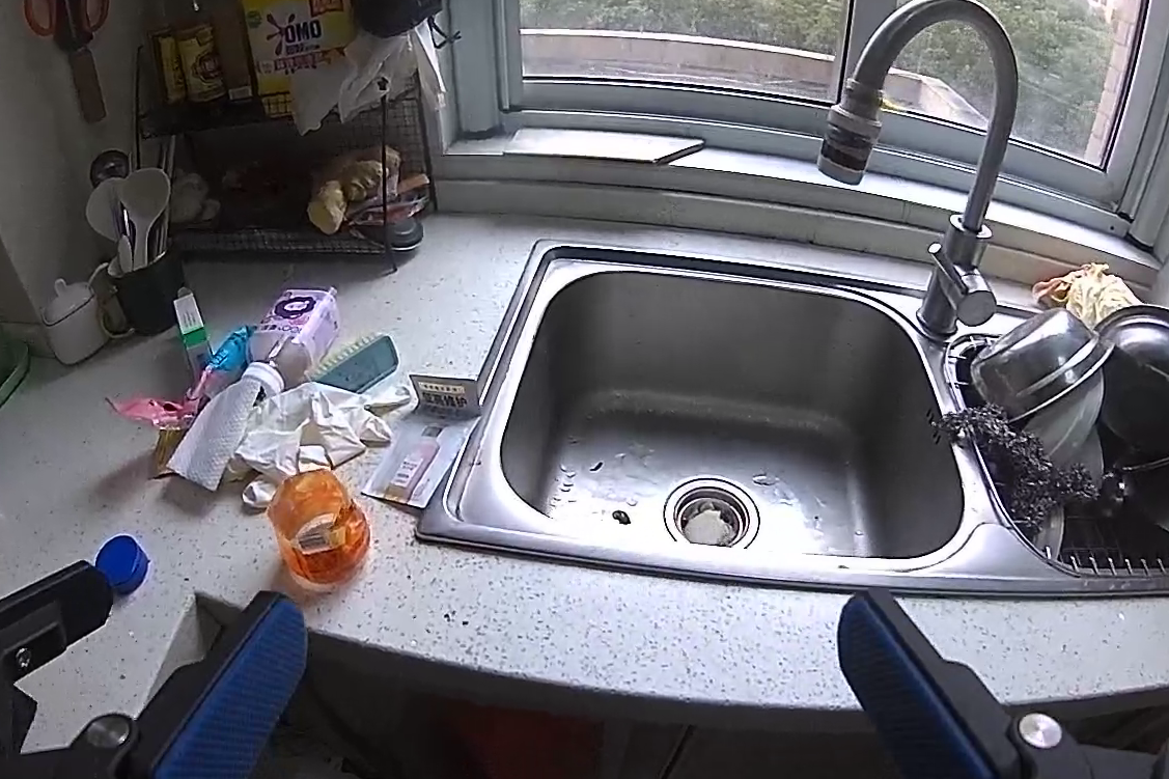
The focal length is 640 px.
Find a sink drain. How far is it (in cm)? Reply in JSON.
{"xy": [704, 511], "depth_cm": 71.2}
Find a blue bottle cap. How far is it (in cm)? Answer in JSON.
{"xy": [122, 558], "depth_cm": 38.2}
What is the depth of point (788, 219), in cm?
71.4
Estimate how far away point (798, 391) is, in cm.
74.6
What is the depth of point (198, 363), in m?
0.52
